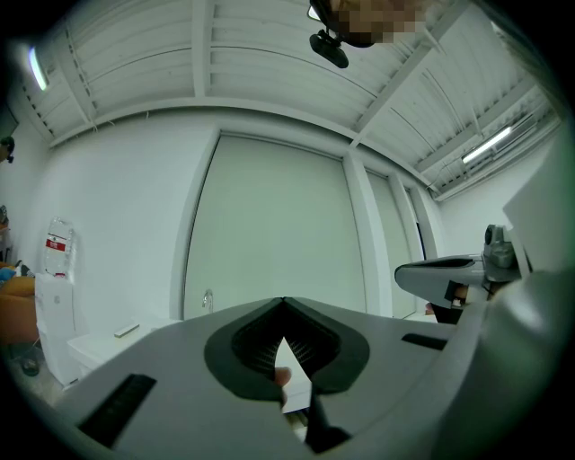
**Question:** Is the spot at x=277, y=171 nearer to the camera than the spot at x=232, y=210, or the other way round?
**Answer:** spot at x=232, y=210

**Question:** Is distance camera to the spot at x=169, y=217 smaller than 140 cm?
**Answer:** yes

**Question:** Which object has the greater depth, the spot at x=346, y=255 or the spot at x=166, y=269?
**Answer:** spot at x=346, y=255

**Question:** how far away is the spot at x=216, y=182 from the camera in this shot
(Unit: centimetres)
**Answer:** 104.3

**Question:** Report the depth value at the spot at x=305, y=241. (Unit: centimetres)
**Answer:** 111.5

